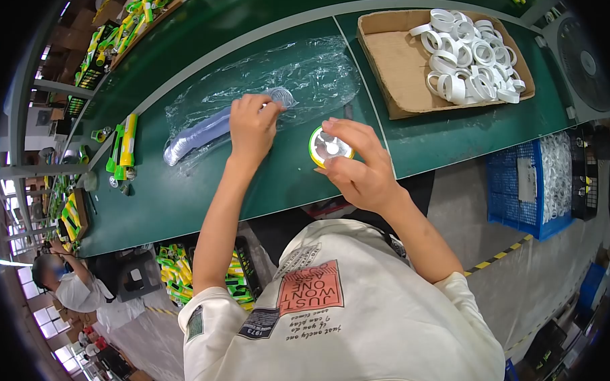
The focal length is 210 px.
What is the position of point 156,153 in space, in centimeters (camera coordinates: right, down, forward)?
(-41.5, -10.3, 46.3)

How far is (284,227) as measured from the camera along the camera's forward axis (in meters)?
0.566

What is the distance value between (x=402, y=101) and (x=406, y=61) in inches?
3.82

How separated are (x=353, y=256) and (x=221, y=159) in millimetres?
336

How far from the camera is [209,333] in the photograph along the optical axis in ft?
0.702

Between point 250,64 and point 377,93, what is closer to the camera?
point 377,93

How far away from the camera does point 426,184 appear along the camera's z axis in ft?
1.680

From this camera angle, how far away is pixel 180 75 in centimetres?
43.1

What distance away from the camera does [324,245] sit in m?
0.427

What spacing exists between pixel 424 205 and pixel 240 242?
1043 millimetres

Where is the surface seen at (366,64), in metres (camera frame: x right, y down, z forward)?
(0.120, -0.251, 0.346)

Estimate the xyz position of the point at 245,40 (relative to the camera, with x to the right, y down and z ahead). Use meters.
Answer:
(-0.144, -0.356, 0.385)

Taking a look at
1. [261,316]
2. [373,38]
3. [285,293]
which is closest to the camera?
[261,316]

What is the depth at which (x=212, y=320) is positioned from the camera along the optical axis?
234mm

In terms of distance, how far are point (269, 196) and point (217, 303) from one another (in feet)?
0.744

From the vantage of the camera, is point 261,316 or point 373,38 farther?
point 373,38

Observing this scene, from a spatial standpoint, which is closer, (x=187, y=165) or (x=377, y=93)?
(x=377, y=93)

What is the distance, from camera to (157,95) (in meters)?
0.446

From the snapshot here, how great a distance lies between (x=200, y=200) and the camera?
447 mm

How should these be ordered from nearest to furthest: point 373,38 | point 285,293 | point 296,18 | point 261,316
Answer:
point 261,316, point 285,293, point 373,38, point 296,18

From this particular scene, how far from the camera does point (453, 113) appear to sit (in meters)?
0.323

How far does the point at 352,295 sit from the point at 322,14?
55.9 cm

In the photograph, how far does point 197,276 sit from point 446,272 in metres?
0.455
